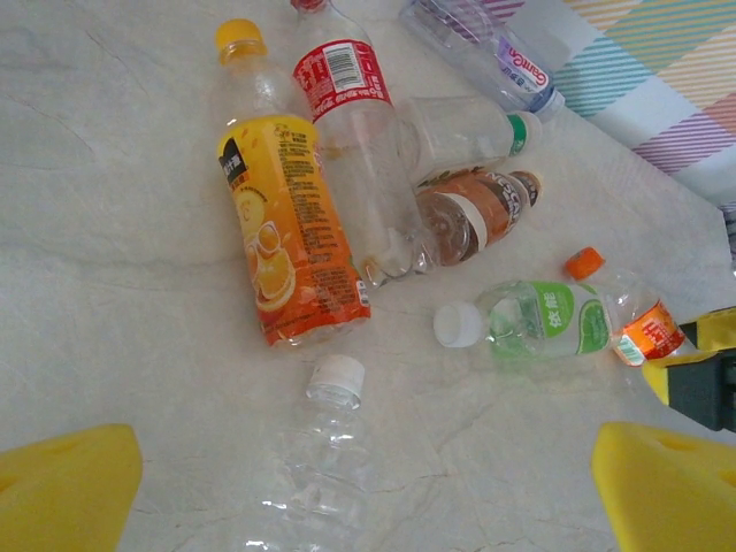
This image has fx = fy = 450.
Prompt: Left or right: where is the orange-juice bottle at column 282, row 219 relative to the jaws?
Response: left

Prompt: Quick one: fingertip distance to the red-label bottle at column 357, row 150? Round it.
Response: around 23 cm

Prompt: If the gripper moves 40 cm in the direction it points, is it still short of the orange-juice bottle at column 282, row 219, or not?
Response: no

